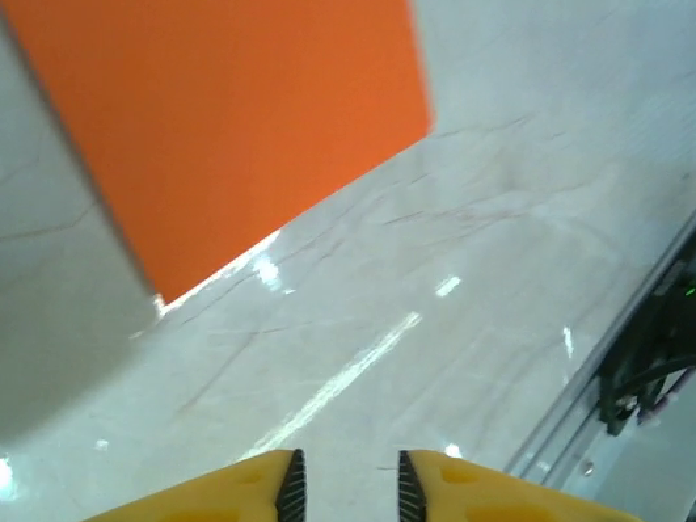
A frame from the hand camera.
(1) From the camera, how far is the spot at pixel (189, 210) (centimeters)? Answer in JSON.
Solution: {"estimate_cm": 10.8}
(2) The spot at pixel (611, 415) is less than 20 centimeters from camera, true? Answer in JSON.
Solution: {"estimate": false}
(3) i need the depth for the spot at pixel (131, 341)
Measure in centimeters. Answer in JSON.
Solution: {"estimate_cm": 10.6}
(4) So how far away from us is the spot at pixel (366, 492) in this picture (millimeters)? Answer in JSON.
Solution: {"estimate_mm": 175}
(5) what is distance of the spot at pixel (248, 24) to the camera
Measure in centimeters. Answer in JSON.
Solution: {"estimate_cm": 10.8}
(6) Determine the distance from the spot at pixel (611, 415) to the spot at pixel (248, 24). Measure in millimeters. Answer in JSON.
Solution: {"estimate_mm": 331}
